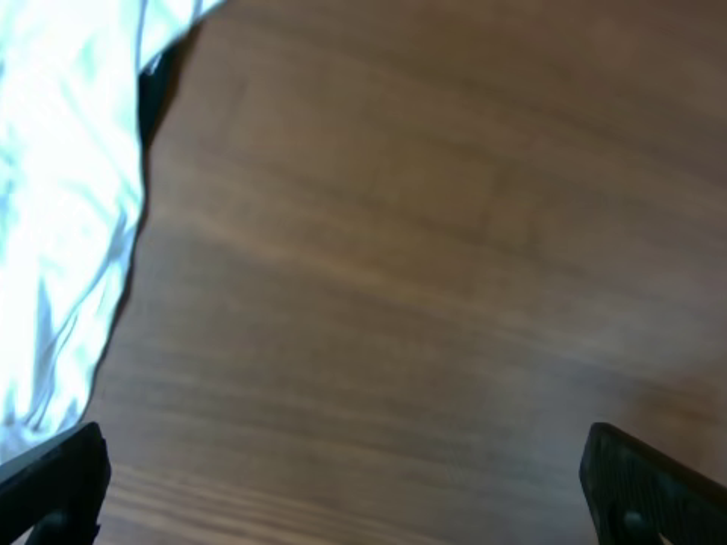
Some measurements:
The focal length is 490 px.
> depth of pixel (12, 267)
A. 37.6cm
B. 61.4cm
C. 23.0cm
C.
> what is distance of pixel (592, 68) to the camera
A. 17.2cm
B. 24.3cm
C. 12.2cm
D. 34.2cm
D.
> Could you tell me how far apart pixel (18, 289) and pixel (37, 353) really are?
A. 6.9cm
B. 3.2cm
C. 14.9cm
B.
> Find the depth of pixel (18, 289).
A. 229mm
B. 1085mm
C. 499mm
A.
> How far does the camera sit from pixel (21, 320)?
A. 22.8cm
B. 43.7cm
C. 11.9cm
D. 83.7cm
A.
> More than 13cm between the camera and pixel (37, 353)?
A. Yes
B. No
A.
